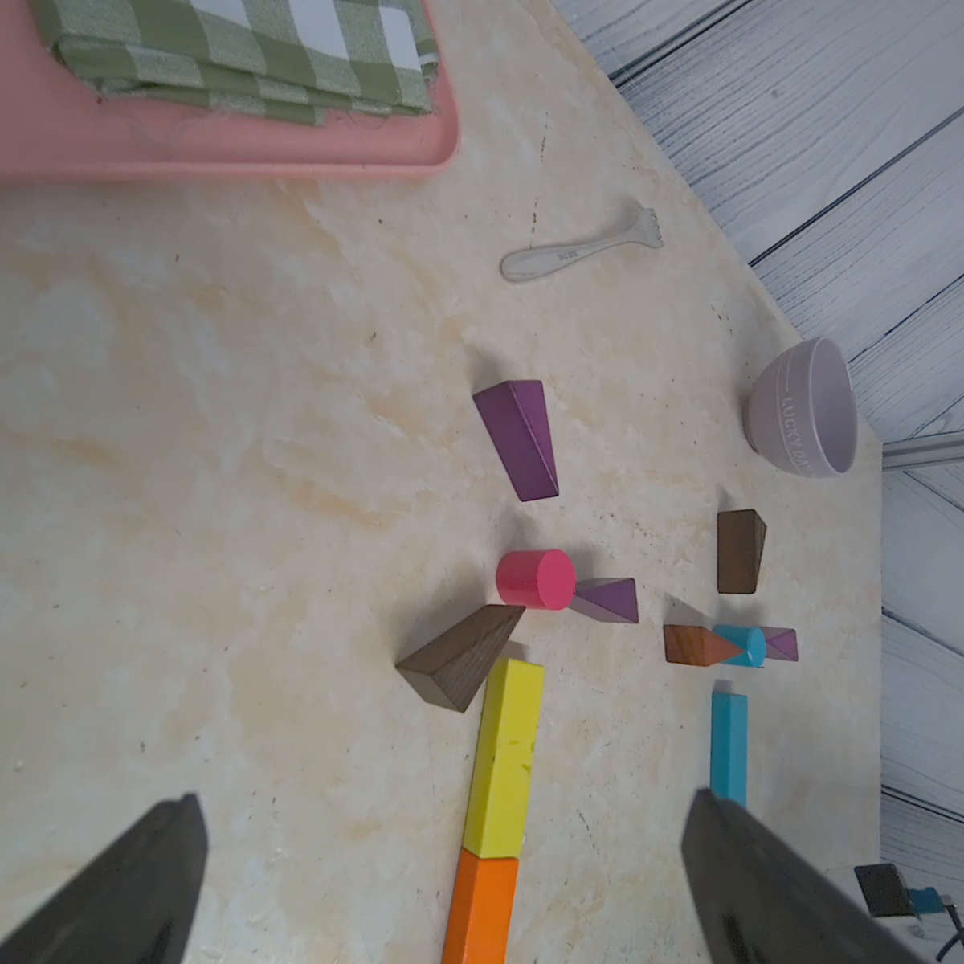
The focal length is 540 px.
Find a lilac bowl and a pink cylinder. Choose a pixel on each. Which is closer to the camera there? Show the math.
Lilac bowl: at (799, 410), depth ≈ 43.7 cm
Pink cylinder: at (537, 577), depth ≈ 27.3 cm
Depths: 27.3 < 43.7
Answer: pink cylinder
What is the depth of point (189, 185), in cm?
21.2
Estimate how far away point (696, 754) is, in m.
0.401
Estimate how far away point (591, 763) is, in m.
0.330
